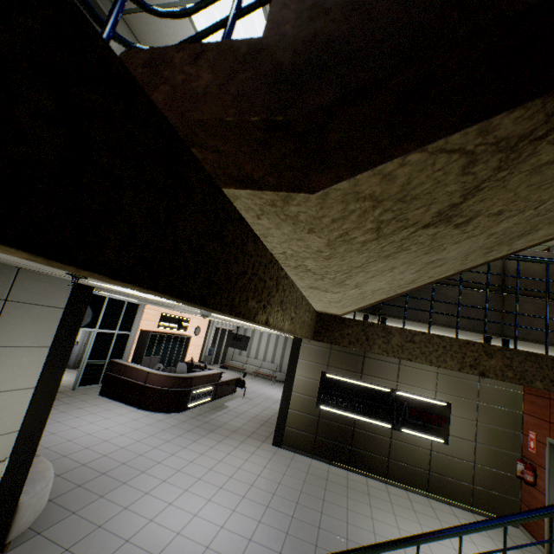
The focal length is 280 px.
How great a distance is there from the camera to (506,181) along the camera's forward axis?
3.10 ft

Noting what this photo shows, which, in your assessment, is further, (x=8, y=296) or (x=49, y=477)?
(x=49, y=477)

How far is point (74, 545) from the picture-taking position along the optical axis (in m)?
3.61

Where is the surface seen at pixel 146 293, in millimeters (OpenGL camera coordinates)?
(-308, -38, -655)

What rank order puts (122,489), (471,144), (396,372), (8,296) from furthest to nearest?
(396,372), (122,489), (8,296), (471,144)

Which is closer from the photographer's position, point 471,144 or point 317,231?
point 471,144

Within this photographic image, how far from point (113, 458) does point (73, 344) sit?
3642 millimetres

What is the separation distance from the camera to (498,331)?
9.21 feet

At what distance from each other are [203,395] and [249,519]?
6.31 meters

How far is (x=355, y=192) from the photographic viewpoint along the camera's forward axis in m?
0.70

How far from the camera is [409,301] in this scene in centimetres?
307

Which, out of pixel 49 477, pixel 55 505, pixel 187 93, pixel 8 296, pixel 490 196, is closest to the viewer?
pixel 187 93

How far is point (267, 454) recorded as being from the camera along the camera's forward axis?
7.57 m

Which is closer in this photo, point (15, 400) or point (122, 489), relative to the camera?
point (15, 400)

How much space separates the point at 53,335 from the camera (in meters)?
3.46

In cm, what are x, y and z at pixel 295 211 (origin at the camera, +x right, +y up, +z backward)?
(5, 18, -75)

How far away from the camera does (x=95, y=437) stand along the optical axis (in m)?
6.49

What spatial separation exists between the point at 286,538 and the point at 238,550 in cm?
91

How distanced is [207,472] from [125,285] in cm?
708

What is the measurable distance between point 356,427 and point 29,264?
8.41 metres

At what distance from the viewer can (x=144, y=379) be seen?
9.05m

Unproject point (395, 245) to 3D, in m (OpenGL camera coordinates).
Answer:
(0.52, 0.14, -1.22)

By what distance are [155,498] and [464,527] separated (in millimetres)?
4878
